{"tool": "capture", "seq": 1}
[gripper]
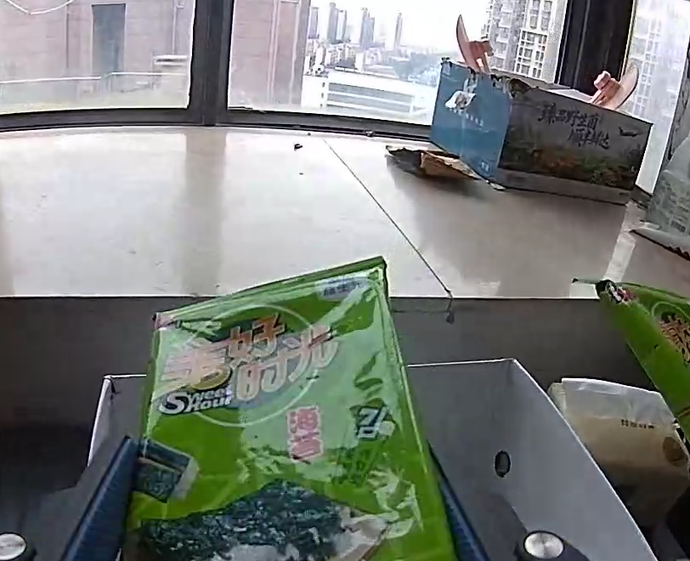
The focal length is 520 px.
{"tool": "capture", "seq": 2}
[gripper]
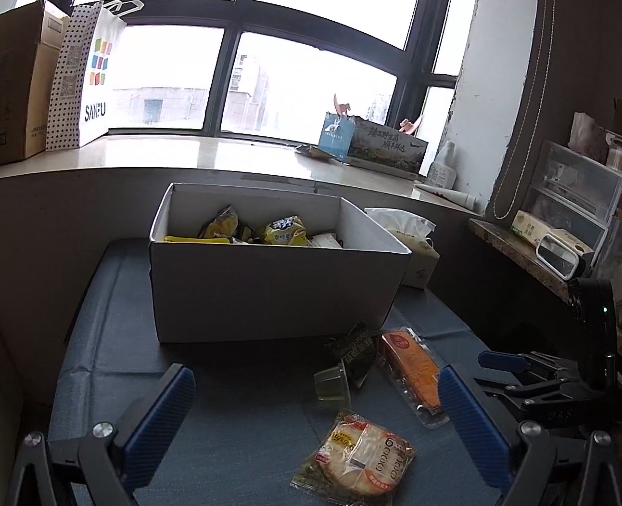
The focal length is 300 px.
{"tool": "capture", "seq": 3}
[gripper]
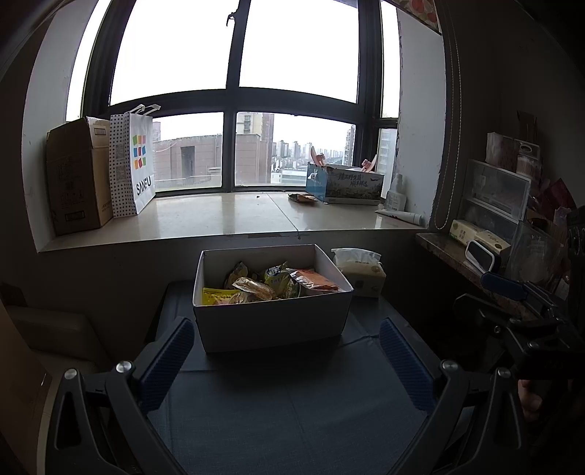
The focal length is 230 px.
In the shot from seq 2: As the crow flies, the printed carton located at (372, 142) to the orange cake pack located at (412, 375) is 76.2 cm.
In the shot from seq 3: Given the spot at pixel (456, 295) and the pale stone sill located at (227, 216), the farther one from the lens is the spot at pixel (456, 295).
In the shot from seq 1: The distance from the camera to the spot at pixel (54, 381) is 35.9 cm.
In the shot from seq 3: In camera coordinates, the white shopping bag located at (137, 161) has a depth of 69.2 cm.
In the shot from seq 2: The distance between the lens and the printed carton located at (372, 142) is 87.9 cm.
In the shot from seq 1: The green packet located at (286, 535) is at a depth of 9.3 cm.
